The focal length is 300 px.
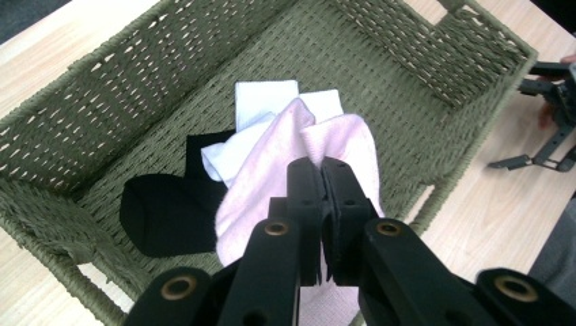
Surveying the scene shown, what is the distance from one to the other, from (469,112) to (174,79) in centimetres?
30.3

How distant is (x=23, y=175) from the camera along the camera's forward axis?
0.225m

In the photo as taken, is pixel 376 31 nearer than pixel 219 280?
No

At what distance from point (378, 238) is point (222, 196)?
0.781 feet

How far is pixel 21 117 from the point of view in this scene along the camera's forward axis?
0.191 m

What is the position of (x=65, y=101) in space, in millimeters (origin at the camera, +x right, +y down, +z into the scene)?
(-158, -44, 209)

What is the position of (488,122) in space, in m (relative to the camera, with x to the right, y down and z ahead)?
(0.163, -0.032, 0.236)

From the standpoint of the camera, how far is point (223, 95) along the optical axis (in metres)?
0.331

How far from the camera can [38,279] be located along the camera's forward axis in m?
0.271

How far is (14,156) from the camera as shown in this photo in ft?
0.678

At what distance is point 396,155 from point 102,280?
1.089 feet

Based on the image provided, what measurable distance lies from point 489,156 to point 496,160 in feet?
0.033

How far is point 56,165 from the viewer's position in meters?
0.245

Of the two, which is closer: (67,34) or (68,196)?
(68,196)

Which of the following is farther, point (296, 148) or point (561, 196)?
point (561, 196)

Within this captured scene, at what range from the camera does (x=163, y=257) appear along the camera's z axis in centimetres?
28.3

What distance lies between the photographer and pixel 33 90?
30.9cm
